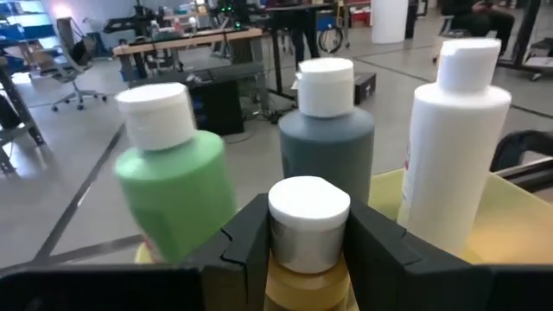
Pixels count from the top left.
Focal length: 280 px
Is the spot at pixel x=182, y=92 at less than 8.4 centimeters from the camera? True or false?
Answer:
false
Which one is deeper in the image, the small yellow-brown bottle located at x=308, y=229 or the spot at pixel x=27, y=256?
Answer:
spot at pixel x=27, y=256
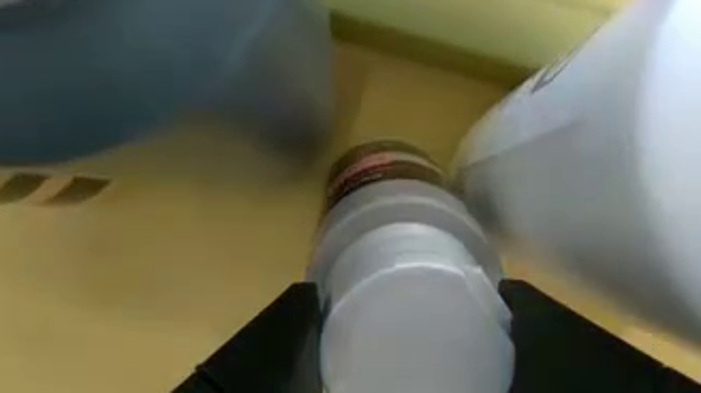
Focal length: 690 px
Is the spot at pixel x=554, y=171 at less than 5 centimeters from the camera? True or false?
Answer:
false
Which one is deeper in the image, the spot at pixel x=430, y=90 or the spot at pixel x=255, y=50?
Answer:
spot at pixel x=430, y=90
